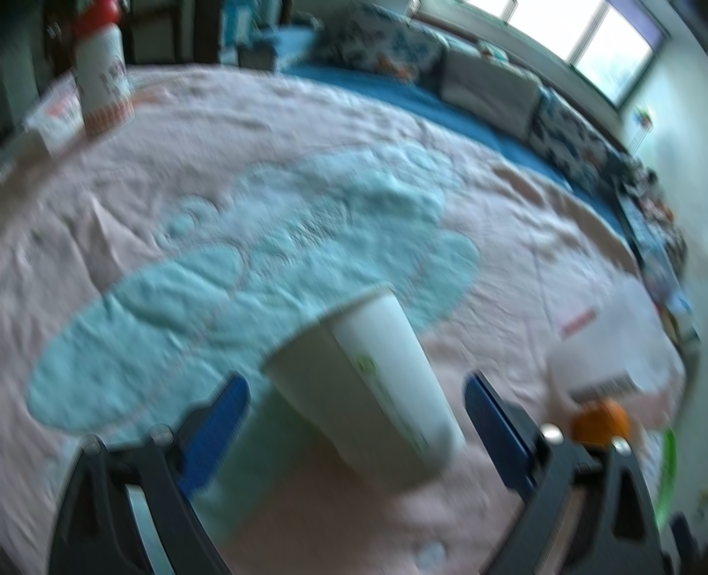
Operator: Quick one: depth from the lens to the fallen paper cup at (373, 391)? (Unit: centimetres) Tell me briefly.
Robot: About 10.3 cm from the camera.
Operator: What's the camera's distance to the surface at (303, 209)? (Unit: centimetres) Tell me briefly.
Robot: Roughly 21.3 cm.
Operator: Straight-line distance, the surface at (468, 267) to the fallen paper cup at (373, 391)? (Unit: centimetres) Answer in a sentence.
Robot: It comes to 15.2 cm.
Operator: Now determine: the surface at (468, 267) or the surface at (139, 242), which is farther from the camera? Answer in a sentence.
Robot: I'd go with the surface at (468, 267).
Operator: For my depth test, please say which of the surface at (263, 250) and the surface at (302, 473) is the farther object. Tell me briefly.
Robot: Farther: the surface at (263, 250)
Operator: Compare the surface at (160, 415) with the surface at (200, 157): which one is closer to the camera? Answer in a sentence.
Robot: The surface at (160, 415) is closer.
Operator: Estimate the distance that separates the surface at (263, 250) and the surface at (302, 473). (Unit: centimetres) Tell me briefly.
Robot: Roughly 14.3 cm.
